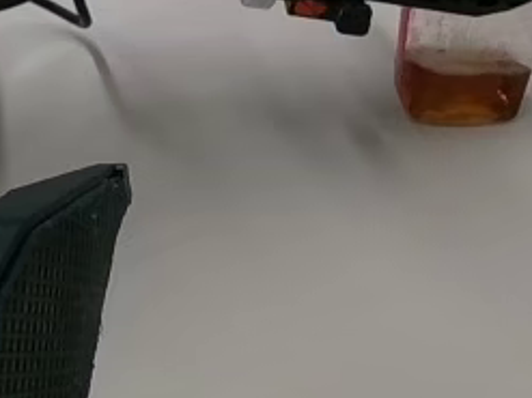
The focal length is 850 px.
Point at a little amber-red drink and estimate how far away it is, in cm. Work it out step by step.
Pixel: (470, 91)
Edge pixels: (397, 84), (522, 94)
Span in pixels = sqrt((522 - 397)**2 + (94 - 84)**2) = 125 px
Physical span ~ 5.5 cm
Distance = focal length * physical span / span in pixels = 850 * 5.5 / 125 = 37.4 cm
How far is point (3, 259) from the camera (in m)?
0.072
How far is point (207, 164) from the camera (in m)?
0.337
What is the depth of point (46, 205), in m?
0.081
